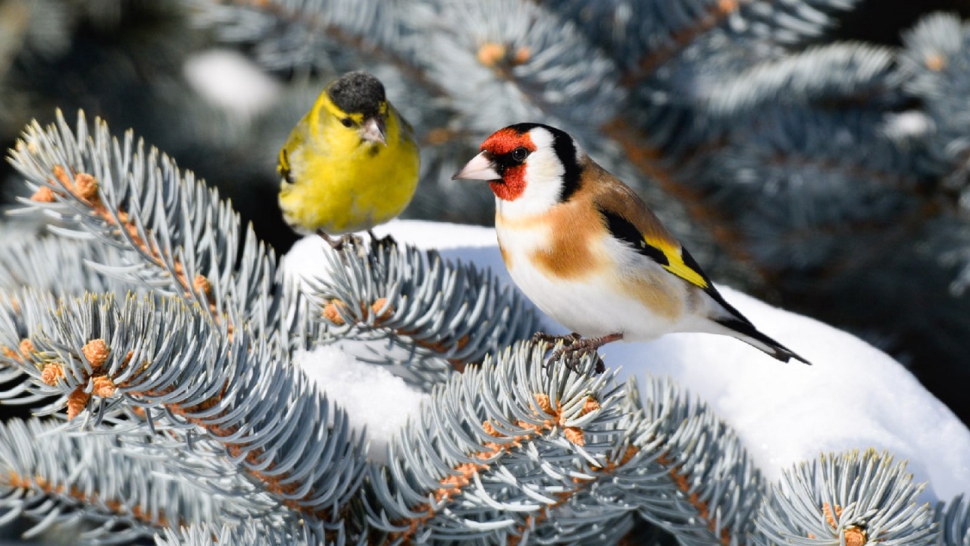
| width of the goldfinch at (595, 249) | 0.05 m |
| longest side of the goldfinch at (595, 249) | 0.12 m |
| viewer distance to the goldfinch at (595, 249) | 0.40 m |
